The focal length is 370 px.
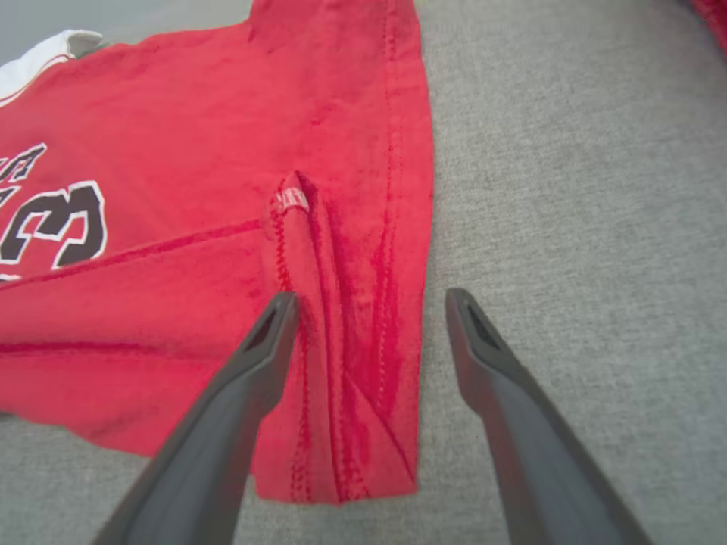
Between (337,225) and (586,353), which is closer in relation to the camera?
(586,353)

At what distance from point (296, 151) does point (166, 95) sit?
10.7 cm

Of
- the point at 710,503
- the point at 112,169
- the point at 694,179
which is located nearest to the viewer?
the point at 710,503

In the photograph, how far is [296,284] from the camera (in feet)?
0.373

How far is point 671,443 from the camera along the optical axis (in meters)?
0.091

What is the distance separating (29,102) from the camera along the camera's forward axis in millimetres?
249

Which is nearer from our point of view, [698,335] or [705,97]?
[698,335]

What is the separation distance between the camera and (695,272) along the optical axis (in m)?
0.104

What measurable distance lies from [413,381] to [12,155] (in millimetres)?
281

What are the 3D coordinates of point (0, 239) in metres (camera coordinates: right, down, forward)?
(-0.189, -0.017, 0.185)

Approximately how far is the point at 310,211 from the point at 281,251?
0.054 ft

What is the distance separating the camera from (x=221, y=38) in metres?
0.218

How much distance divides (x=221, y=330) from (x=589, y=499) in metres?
0.108

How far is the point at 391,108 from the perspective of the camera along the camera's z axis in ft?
0.504

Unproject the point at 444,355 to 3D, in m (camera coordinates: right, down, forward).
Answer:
(0.024, 0.025, 0.112)

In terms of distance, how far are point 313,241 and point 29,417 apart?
0.129 metres

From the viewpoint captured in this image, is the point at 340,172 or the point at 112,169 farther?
the point at 112,169

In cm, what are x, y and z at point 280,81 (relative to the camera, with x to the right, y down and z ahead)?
(-4.1, -9.5, 18.3)

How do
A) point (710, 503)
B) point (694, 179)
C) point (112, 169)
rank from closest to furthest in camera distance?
point (710, 503) < point (694, 179) < point (112, 169)

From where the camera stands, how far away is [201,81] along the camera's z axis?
8.00 inches

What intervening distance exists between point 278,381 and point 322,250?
1.83 inches

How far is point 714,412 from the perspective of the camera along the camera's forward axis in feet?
0.298

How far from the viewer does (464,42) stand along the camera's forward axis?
0.553 ft
